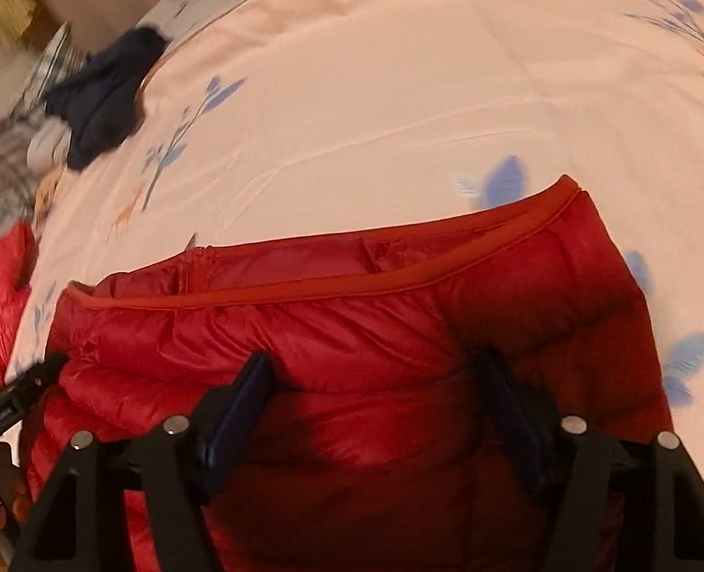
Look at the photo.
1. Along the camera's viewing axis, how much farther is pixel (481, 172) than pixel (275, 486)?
by 2.9 in
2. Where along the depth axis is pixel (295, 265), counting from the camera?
Pixel (295, 265) sits about 5.6 in away.
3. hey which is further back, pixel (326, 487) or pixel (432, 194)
Pixel (432, 194) is farther.
